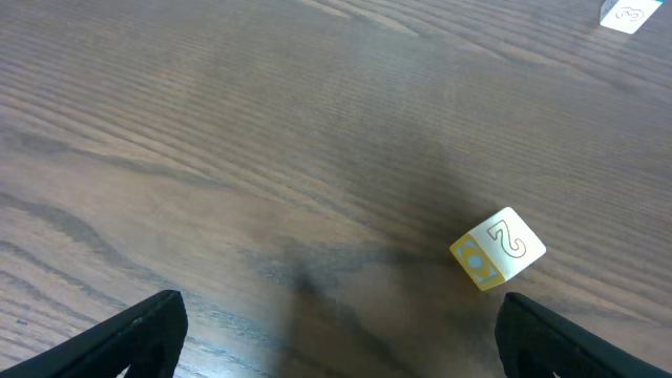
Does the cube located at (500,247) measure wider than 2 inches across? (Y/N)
N
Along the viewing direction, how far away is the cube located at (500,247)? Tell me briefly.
Its depth is about 6.7 inches.
